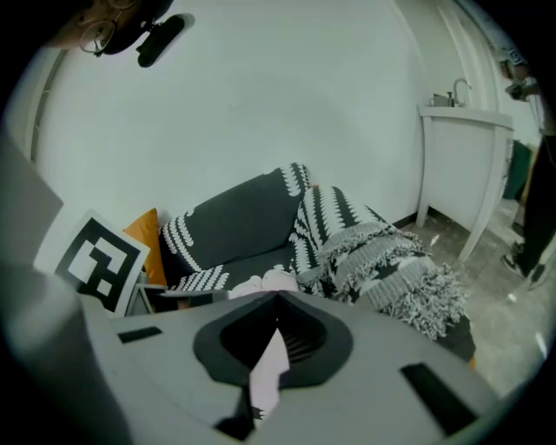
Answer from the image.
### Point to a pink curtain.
no pink curtain visible

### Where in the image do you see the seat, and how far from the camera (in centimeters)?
[217, 270], 56.6 centimetres

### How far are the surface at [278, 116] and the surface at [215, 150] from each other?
27.8 centimetres

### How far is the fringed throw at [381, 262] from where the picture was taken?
14.9 centimetres

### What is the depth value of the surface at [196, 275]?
59.0 centimetres

